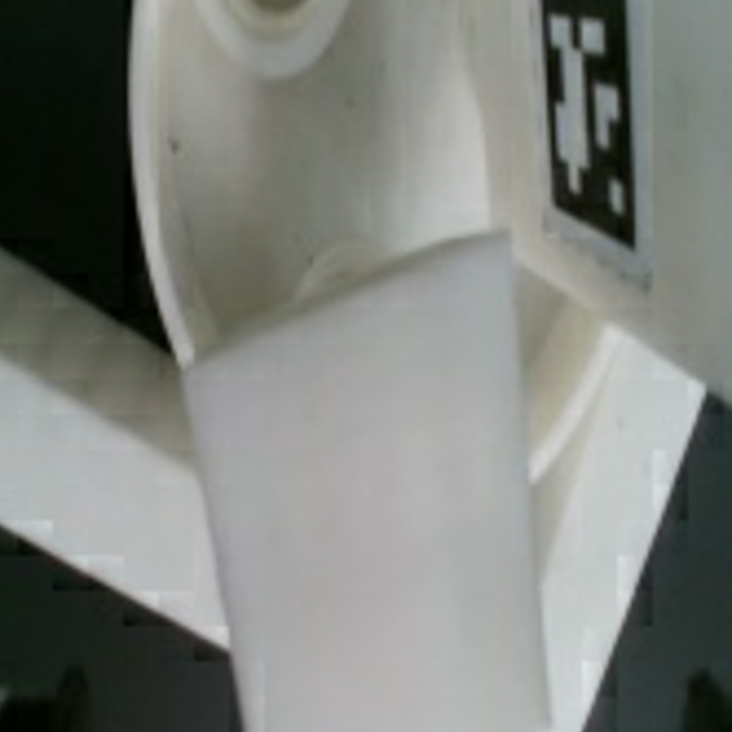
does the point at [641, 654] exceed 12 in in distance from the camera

no

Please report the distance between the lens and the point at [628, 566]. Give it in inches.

6

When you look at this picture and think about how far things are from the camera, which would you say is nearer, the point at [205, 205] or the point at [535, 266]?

point at [535, 266]

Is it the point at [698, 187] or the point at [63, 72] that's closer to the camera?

point at [698, 187]

